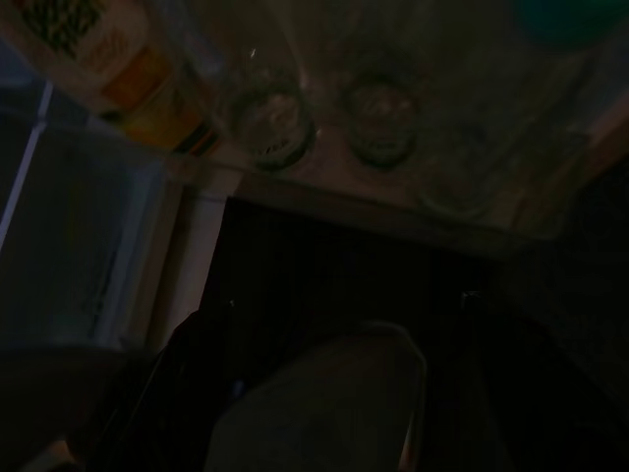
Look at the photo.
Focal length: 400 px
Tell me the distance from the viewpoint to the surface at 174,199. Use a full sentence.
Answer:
The surface at 174,199 sits 0.433 m from the camera.
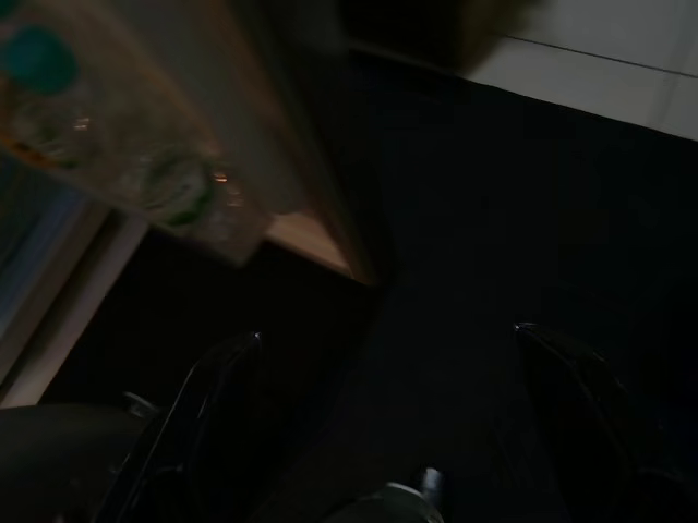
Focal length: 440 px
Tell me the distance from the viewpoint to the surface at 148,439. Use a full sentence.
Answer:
The surface at 148,439 sits 0.072 m from the camera.
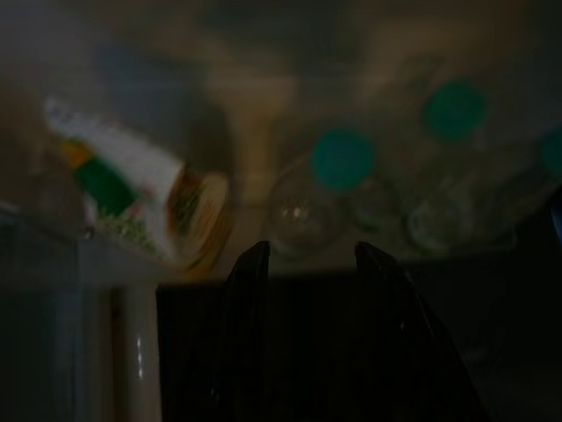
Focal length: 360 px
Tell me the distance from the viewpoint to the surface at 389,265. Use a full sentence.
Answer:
The surface at 389,265 sits 0.093 m from the camera.
